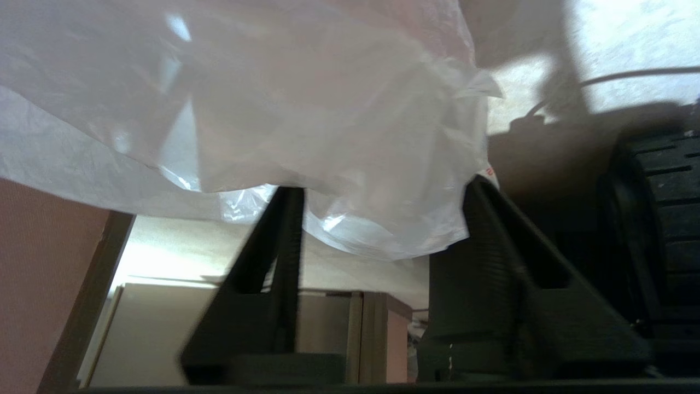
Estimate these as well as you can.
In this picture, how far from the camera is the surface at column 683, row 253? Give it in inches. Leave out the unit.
8.9
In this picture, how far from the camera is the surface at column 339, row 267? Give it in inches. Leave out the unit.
29.3
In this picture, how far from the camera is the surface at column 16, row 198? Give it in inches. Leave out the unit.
11.7
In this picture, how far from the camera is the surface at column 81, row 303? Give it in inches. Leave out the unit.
12.7
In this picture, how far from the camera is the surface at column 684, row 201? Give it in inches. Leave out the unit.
9.2
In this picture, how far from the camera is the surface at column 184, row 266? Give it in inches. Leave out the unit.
32.1
